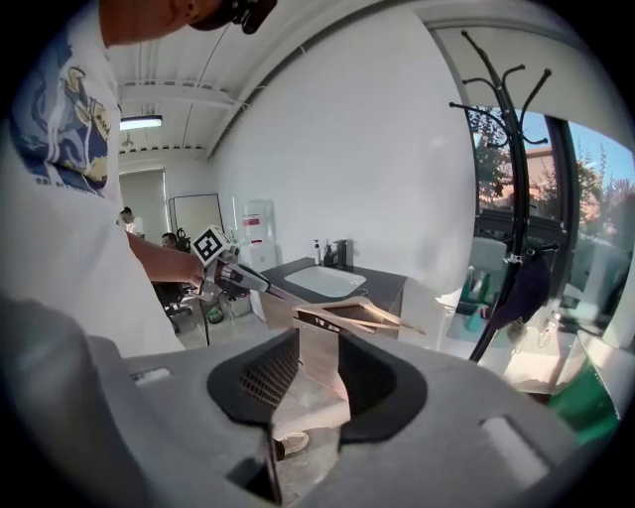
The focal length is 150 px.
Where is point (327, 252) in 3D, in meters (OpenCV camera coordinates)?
(0.058, -0.023, 0.981)

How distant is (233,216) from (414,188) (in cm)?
247.8

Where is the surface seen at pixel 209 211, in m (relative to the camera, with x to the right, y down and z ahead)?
(-2.388, -0.968, 2.784)

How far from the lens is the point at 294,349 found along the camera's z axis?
94 mm

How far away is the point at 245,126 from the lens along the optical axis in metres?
1.498

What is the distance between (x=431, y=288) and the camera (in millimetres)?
671

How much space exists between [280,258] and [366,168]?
1.143 metres

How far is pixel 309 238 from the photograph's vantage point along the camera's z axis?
1.176m

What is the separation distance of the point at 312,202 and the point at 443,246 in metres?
0.874

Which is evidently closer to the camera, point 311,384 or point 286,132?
point 311,384

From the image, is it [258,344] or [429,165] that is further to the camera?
[429,165]

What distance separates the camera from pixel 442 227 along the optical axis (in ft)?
1.915

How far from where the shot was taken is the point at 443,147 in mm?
477

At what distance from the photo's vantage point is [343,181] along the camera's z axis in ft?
2.838

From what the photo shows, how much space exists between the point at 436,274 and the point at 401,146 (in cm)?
67.1

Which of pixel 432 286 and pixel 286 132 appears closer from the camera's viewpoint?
pixel 432 286

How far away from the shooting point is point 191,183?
2496 millimetres

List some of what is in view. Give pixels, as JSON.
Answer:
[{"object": "dark bag", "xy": [521, 293]}, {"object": "hanger", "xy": [362, 317]}]
